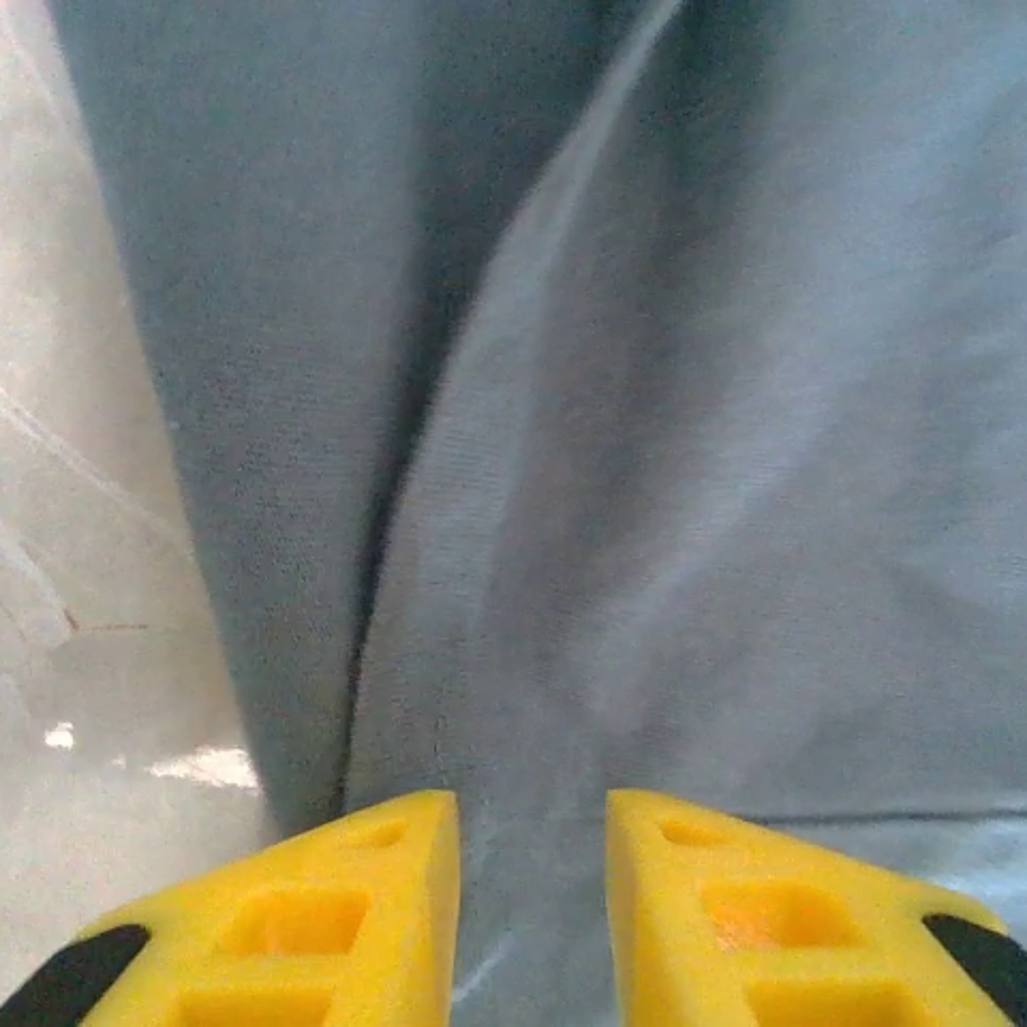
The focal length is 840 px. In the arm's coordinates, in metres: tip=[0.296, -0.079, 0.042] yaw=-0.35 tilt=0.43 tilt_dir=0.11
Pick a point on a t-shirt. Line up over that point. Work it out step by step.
T-shirt: at (816, 431)
Where the gripper would land: (477, 753)
Gap right in the image ≈ 0.047 m
Gap up in the image ≈ 0.040 m
Image right, in the arm's axes = (cos(yaw), sin(yaw)) = (cos(-0.35), sin(-0.35)) = (0.939, -0.343)
Image up, in the arm's axes = (-sin(yaw), cos(yaw)) = (0.343, 0.939)
Move = gap right × image right + gap up × image up = 0.047 × (0.939, -0.343) + 0.040 × (0.343, 0.939) = (0.058, 0.021) m
Goal = tip + move = (0.296, -0.079) + (0.058, 0.021) = (0.354, -0.058) m
Length of the move = √(0.058² + 0.021²) = 0.062 m
Already lined up (within 0.02 m)? 0.062 ≥ 0.02, so no
